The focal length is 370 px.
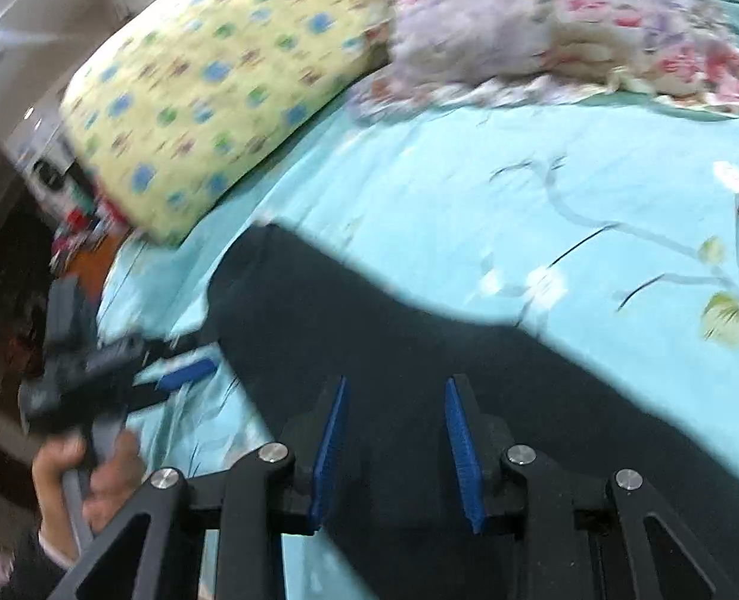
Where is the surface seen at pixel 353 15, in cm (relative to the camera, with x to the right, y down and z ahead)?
(-2.9, -38.2, 38.5)

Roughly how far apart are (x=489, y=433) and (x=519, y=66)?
0.348m

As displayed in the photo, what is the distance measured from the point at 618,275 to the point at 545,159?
11.7 centimetres

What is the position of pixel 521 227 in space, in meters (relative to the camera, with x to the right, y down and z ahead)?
(0.102, -0.050, 0.231)

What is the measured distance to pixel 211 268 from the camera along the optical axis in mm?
418

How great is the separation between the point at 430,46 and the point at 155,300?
1.470 ft

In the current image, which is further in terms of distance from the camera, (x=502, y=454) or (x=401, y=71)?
(x=401, y=71)

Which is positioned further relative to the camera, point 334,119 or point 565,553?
point 334,119

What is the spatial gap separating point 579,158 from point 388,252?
0.168 meters

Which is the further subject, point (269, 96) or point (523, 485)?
point (269, 96)

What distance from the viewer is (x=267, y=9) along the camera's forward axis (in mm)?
361

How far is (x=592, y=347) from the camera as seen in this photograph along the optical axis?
16.7 cm

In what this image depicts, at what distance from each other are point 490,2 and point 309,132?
11.55 inches

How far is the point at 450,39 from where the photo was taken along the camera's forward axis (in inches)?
12.18

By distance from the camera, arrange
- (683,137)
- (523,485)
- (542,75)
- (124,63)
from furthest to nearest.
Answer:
(124,63)
(542,75)
(683,137)
(523,485)

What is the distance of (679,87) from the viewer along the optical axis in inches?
7.42

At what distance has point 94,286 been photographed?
192.9cm

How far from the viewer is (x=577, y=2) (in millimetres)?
203

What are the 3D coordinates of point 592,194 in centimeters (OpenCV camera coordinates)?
(14.9, -7.1, 20.8)

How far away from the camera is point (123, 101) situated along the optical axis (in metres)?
0.346

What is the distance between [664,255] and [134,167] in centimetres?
52.2

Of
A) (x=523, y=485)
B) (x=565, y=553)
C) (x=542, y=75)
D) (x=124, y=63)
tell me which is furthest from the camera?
(x=124, y=63)

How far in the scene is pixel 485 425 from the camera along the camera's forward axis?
0.298 feet
